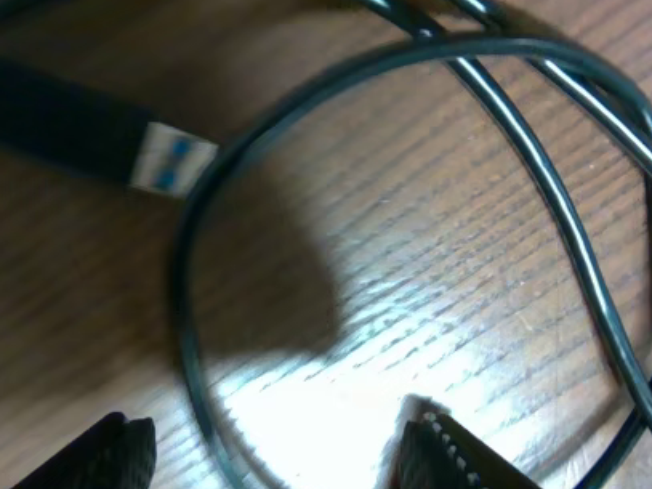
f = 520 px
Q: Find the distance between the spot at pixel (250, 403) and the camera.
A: I'd say 11.4 cm.
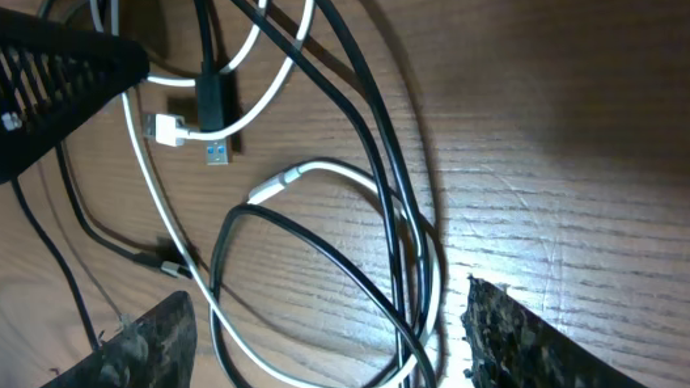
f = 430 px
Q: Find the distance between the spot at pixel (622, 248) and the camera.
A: I'd say 12.9 cm.
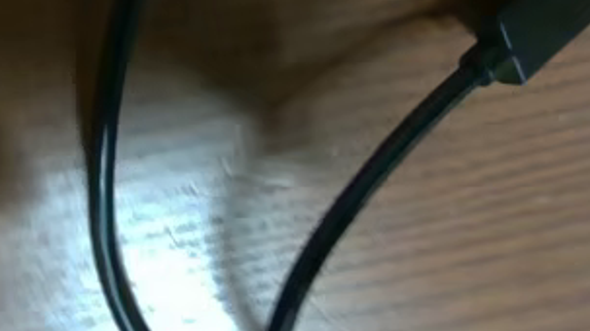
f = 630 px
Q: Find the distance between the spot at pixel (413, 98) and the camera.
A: I'd say 13.2 cm.
